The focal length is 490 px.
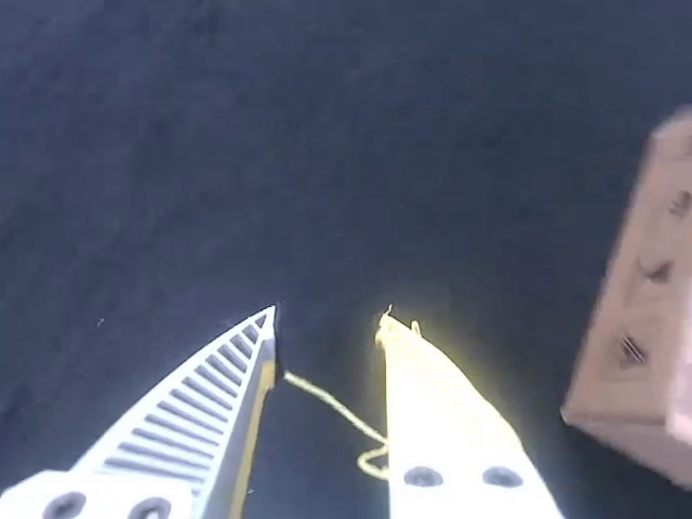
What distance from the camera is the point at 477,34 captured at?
23.7cm

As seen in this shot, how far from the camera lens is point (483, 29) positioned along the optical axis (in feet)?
0.782

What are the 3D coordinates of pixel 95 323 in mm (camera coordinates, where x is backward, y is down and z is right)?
(-173, 25, -83)

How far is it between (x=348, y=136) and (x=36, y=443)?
0.525 feet

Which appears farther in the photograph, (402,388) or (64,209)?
(64,209)

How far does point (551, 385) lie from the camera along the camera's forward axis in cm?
19.2

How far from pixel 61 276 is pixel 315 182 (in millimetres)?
100

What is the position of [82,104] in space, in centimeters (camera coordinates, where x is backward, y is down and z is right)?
(-19.5, -5.8, -9.9)

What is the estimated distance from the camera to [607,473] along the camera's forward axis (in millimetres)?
185

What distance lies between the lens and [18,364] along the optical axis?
166mm

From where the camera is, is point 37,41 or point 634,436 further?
point 37,41

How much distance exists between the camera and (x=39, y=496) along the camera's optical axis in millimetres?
69

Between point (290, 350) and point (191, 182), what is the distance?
0.249 ft

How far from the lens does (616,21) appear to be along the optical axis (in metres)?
0.254

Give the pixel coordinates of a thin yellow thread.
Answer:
[336, 408]

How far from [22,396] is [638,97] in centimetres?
29.1

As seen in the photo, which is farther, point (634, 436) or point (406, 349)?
point (634, 436)

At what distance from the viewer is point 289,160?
0.663 ft
